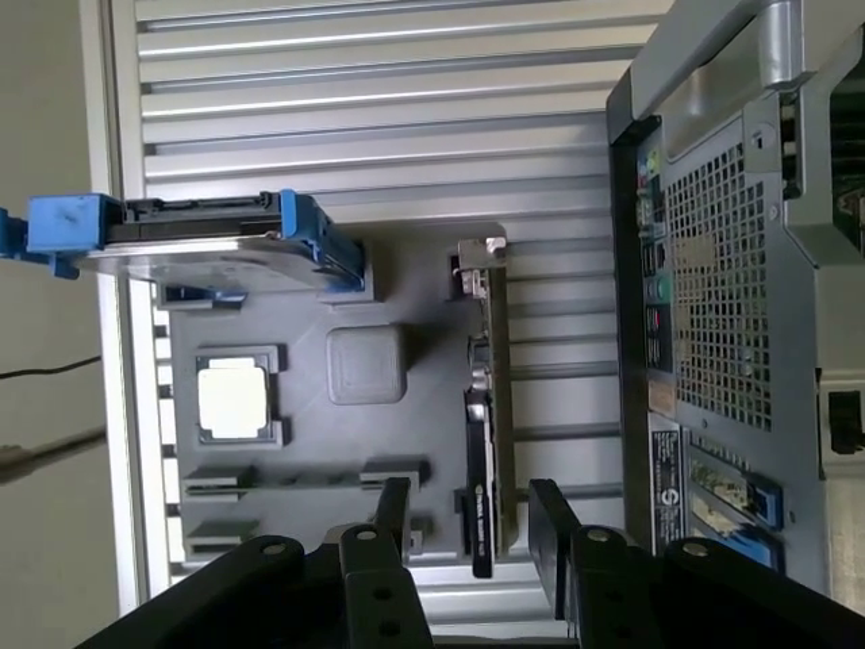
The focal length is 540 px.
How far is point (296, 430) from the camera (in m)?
0.340
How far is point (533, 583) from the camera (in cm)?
34.4
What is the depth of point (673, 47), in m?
0.227
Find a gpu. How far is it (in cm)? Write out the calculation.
Location: (487, 407)
Edge pixels: (476, 387), (482, 577)
Size in pixels = sqrt((482 - 476)^2 + (577 - 387)^2) = 190 px
Physical size ≈ 9.7 cm
Depth = focal length * physical size / size in pixels = 540 * 9.7 / 190 = 27.6 cm
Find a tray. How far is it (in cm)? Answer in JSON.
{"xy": [422, 315], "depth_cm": 33.5}
